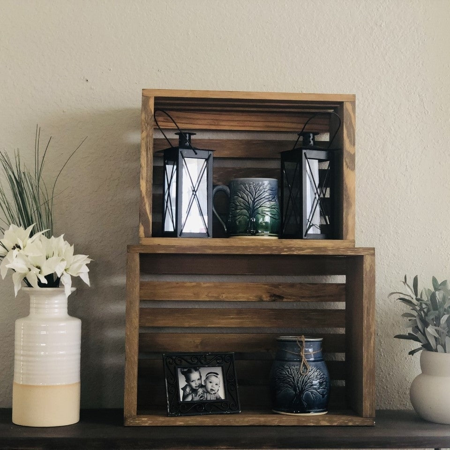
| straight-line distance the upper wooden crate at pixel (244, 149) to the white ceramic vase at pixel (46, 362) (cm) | 56 |
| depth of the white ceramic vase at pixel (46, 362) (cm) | 143 |
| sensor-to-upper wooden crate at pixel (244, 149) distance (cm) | 161 |
